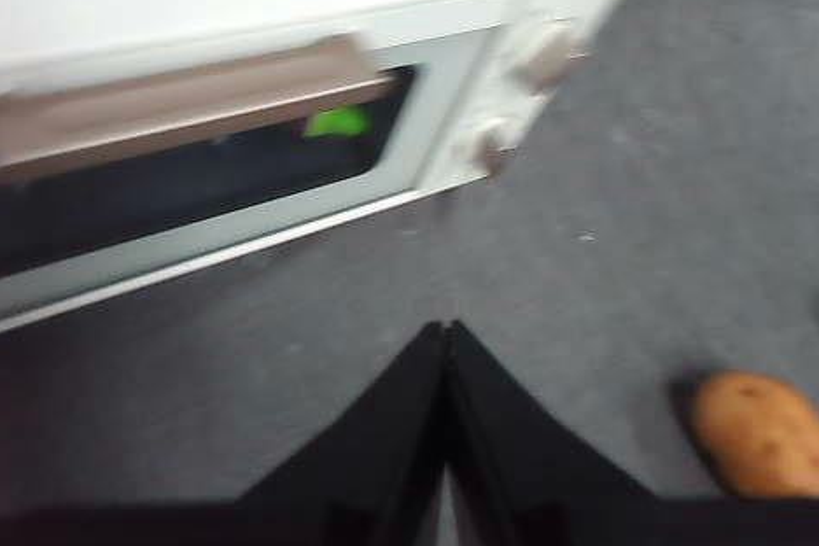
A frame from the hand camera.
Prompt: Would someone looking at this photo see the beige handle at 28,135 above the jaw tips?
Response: Yes.

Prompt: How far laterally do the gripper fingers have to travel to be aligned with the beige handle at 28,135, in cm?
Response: 12.6 cm left.

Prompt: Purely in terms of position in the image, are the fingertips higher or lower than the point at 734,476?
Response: Higher.

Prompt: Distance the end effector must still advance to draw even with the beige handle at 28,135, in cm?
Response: 12.6 cm.

